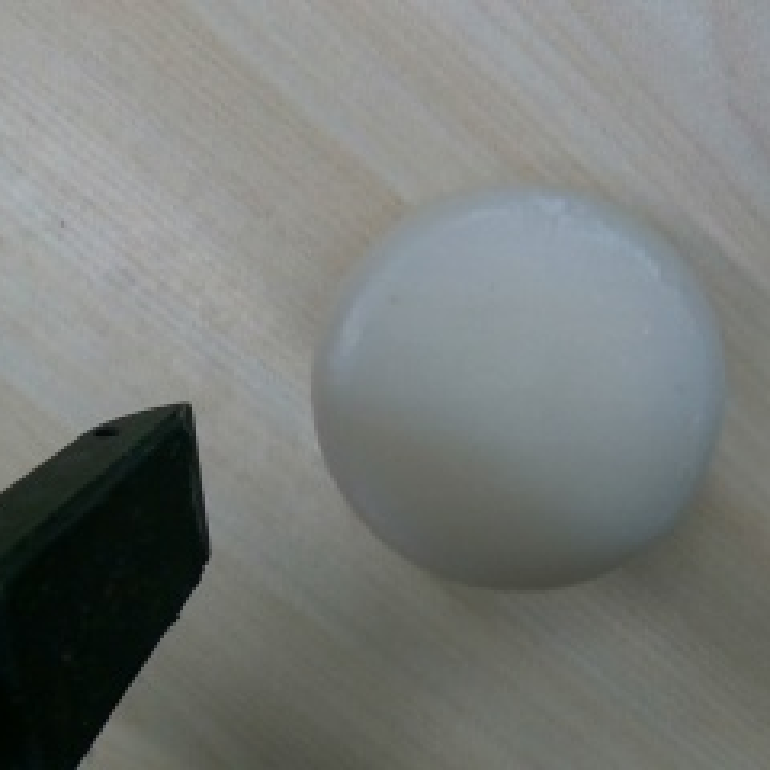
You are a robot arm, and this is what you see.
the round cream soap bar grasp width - 6 cm.
